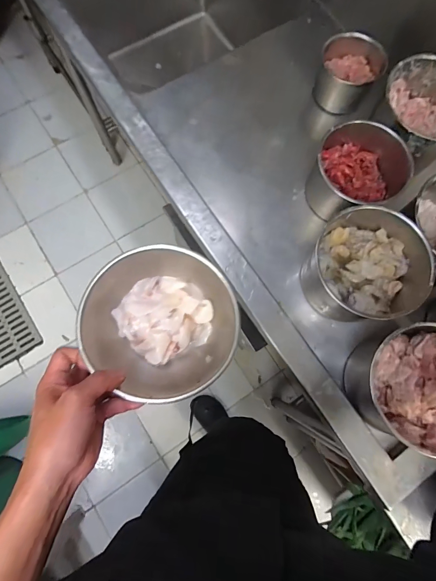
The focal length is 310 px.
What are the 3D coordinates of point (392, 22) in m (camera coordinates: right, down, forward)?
(0.349, -0.539, 0.620)

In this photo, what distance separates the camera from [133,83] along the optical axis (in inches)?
37.84

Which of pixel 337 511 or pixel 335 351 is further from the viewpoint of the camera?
pixel 337 511

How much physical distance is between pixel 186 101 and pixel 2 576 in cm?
74.8

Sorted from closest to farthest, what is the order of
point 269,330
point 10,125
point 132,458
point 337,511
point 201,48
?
point 269,330 → point 337,511 → point 201,48 → point 132,458 → point 10,125

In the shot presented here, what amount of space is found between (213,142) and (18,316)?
47.93 inches

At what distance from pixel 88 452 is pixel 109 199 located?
1.47 metres

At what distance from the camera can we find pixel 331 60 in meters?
0.64

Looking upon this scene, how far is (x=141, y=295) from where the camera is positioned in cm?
38.6

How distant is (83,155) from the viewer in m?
1.47

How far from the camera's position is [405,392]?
16.10 inches

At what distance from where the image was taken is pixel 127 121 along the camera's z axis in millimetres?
595

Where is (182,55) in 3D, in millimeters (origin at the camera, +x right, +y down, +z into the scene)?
(-123, -822, 1078)

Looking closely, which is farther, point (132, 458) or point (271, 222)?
point (132, 458)

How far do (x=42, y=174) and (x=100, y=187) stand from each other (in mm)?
254

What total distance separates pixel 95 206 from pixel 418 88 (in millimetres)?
1352

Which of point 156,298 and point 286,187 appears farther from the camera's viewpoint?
point 286,187

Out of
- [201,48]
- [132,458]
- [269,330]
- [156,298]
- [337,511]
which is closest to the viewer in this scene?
[156,298]

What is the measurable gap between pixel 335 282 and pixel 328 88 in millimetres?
411

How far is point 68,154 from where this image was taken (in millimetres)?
1468

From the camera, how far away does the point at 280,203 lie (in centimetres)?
59.8

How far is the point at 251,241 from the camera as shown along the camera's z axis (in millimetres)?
587

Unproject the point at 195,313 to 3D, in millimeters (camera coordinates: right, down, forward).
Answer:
(-27, 28, 379)
